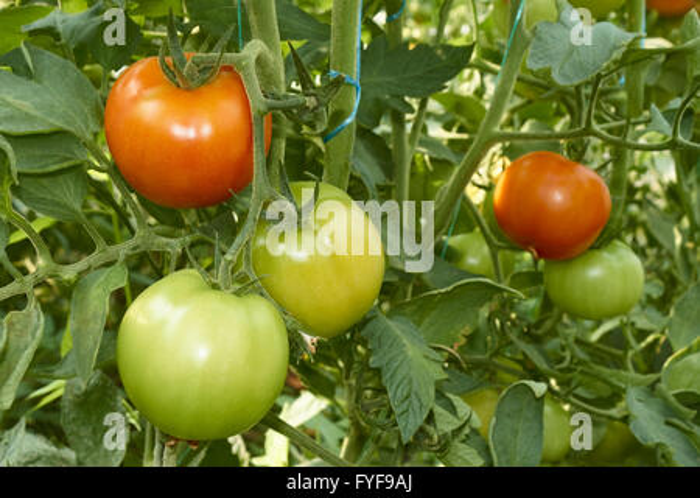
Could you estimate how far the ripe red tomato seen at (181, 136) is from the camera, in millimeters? Approx. 509 millimeters
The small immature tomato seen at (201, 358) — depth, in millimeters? Approx. 473 millimeters
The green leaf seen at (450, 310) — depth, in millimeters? Approx. 632 millimeters
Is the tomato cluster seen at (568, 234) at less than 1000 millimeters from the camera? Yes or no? Yes
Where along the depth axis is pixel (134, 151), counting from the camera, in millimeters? Approx. 515 millimeters
